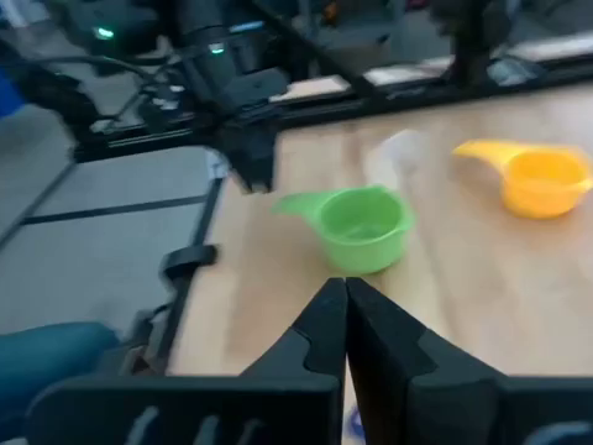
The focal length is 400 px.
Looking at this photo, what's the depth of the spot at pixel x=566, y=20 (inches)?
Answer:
about 106.6 in
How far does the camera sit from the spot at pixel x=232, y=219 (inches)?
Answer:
about 17.9 in
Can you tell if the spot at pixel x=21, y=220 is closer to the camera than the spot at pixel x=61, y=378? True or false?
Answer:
false
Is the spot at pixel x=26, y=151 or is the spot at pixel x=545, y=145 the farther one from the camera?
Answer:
the spot at pixel x=26, y=151
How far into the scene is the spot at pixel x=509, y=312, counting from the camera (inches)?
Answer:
about 11.6 in
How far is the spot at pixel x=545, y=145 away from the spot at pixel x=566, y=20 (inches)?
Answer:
about 120.4 in
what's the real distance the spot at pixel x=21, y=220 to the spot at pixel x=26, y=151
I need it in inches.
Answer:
about 38.5 in
